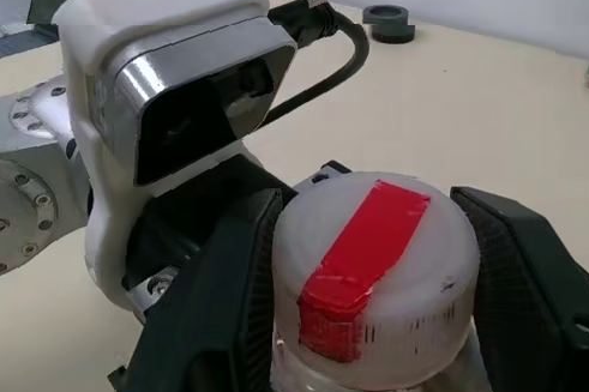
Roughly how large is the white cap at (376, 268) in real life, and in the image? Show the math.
Physical size ≈ 4.2 cm
Edges: (376, 173), (376, 390)
Apparent size = 390 - 173 = 217 px
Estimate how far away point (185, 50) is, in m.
0.105
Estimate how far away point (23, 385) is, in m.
0.239
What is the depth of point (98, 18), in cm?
10.2
